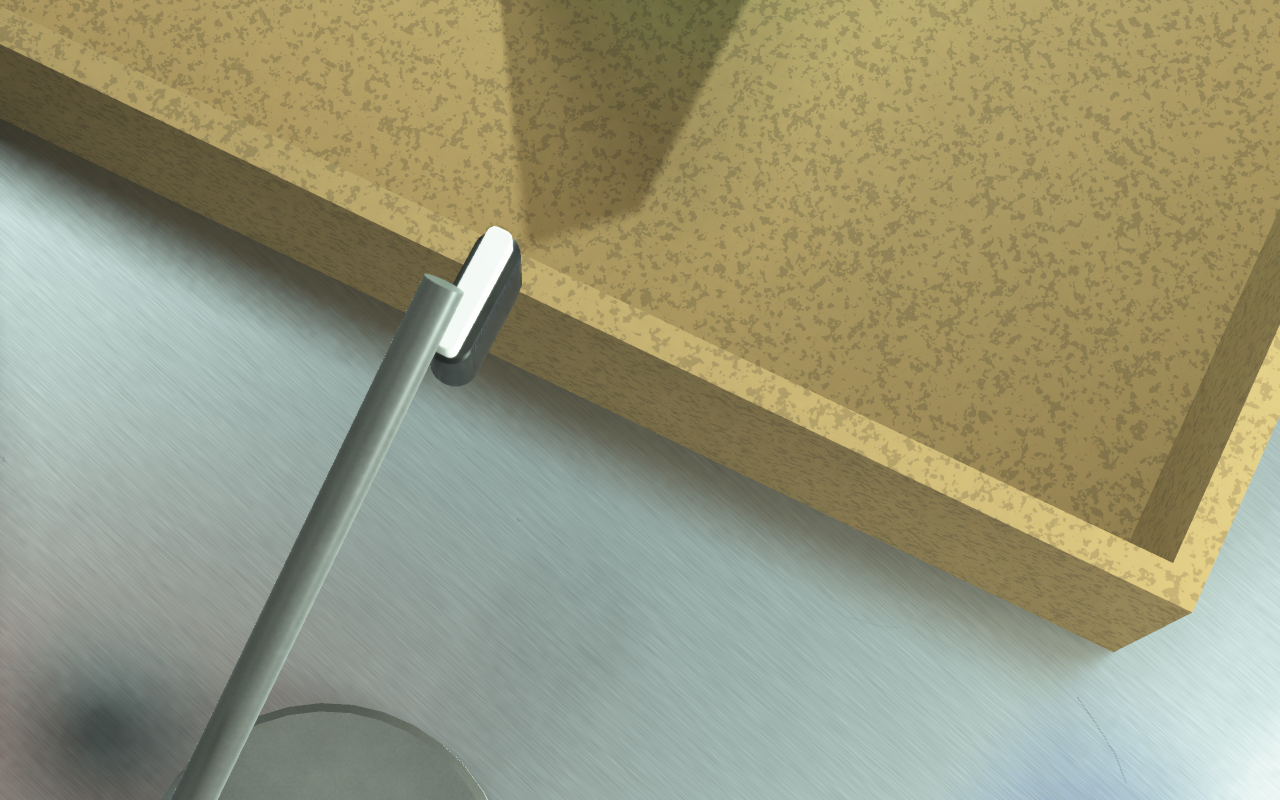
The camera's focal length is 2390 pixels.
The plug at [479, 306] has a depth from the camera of 510 millimetres.
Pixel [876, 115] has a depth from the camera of 856 millimetres.
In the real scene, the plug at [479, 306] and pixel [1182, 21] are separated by 436 millimetres, point to point.
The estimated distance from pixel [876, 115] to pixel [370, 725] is 279 millimetres.
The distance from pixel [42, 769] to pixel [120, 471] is 105 millimetres.
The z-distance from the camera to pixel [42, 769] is 812 millimetres.
